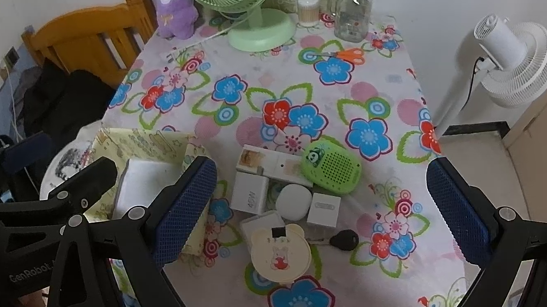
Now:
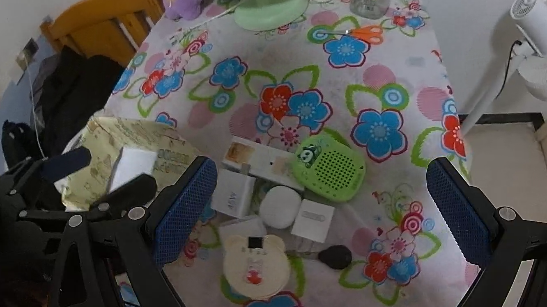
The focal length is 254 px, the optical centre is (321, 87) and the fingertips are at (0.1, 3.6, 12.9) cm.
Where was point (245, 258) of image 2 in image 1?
[271, 247]
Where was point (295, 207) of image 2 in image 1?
[307, 200]
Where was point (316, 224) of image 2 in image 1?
[328, 213]
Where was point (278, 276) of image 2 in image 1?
[301, 260]
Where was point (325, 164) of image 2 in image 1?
[329, 163]
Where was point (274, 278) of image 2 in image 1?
[298, 262]
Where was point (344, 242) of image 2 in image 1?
[350, 226]
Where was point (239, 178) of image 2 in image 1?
[256, 179]
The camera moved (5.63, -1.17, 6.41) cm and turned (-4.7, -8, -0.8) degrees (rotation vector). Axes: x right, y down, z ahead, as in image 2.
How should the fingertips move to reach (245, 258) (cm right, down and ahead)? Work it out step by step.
Same point in image 1: (271, 247)
Lens distortion: too large to triangulate
Depth ≈ 22.1 cm
Right of the camera ≈ -8.3 cm
Down from the camera ≈ 18.8 cm
From the fingertips = (right, down, depth) − fingertips = (-8.3, 18.8, 22.1) − (0.1, 3.6, 12.9) = (-8.4, 15.2, 9.2) cm
Is that point where the fingertips would close? no
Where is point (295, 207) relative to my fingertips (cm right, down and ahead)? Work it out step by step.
Same point in image 1: (307, 200)
Lens distortion: small
With the camera's turn undone = (307, 200) rotated by (4.7, 8, 0.8) degrees = (341, 176)
Parallax in x = 341 − 295 = 46 px
Pixels from centre = 341 − 321 = 20 px
Depth = (focal length × move right − pixels from centre × move ahead) ÷ parallax = (254 × 5.63 − 20 × 6.41) ÷ 46 = (1430.02 − 128.2) ÷ 46 = 1301.82 ÷ 46 = 28.3 cm
Right of the camera ≈ -3.2 cm
Down from the camera ≈ 14.7 cm
From the fingertips = (right, down, depth) − fingertips = (-3.2, 14.7, 28.3) − (0.1, 3.6, 12.9) = (-3.3, 11.1, 15.4) cm
Is that point where the fingertips would close? no
